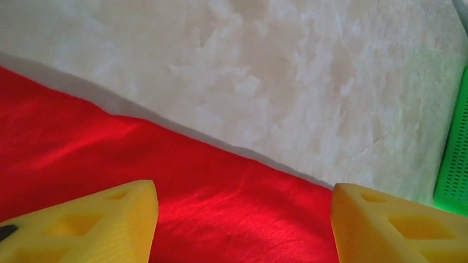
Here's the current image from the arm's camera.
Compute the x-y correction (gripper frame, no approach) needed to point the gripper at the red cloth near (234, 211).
left: 0.3 in and down: 3.6 in
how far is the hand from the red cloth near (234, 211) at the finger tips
4.6 in
